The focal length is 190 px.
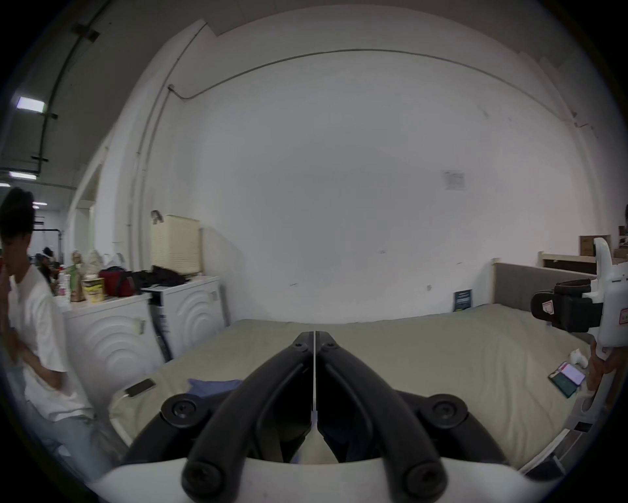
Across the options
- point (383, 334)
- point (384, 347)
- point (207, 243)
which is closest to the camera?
point (384, 347)

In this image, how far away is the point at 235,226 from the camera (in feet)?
4.70

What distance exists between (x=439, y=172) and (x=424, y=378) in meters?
1.37

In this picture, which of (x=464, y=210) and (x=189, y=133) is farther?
(x=189, y=133)

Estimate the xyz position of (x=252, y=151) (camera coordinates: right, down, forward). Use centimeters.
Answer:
(-53.5, -86.8, 139.6)

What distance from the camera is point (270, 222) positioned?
1.37 m

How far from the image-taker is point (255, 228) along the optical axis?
4.579 feet

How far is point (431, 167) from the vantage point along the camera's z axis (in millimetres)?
1143

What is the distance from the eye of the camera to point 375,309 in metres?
1.23

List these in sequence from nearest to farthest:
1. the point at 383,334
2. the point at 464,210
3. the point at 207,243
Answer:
the point at 383,334 < the point at 464,210 < the point at 207,243

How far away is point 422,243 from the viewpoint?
1173mm

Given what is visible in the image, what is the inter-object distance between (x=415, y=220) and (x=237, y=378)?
1389 millimetres

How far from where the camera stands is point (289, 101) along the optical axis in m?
1.33

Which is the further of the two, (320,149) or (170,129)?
(170,129)

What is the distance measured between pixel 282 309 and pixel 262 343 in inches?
17.23

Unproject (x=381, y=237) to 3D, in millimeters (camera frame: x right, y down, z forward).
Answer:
(464, -99, 1226)

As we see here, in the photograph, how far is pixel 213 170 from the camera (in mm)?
1473

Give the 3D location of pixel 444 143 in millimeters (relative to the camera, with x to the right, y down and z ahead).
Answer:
(1067, -890, 1107)

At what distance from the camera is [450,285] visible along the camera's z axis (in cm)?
112.8

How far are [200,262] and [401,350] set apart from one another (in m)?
1.65

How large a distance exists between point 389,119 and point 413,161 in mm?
421

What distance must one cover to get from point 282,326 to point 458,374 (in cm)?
103.9

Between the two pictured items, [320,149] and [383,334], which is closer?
[383,334]
